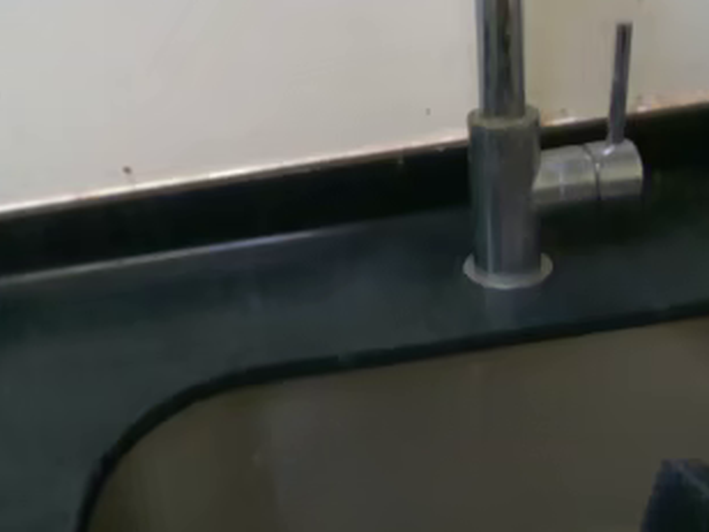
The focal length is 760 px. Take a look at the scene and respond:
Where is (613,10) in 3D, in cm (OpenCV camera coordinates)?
(16.0, -15.9, 47.5)

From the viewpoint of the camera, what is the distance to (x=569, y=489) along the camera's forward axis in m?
0.439

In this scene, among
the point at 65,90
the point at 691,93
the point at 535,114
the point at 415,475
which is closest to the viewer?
the point at 535,114

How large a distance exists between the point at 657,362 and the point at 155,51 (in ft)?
1.104

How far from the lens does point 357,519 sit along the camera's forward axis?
43.3cm

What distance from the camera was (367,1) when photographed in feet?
1.491

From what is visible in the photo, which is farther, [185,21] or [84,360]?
[185,21]

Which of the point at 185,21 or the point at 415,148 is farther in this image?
the point at 415,148

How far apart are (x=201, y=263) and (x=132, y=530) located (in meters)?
0.189

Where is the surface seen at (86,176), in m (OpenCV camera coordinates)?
(-0.179, -0.060, 0.486)

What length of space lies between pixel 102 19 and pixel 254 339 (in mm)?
217

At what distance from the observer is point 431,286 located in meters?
0.437

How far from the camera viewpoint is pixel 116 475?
13.56 inches

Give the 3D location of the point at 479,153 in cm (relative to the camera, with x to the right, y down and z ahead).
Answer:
(6.4, -5.9, 39.9)

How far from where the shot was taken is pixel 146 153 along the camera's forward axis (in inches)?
19.04

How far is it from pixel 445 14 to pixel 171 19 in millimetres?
169

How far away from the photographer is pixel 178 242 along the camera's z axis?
19.73 inches

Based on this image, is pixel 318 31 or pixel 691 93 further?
pixel 691 93

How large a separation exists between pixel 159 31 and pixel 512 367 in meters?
0.284

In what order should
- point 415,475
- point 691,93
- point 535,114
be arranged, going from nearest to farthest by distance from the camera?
1. point 535,114
2. point 415,475
3. point 691,93

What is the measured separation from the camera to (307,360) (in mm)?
395

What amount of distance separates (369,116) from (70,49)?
19.4 centimetres

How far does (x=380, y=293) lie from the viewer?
0.438 metres
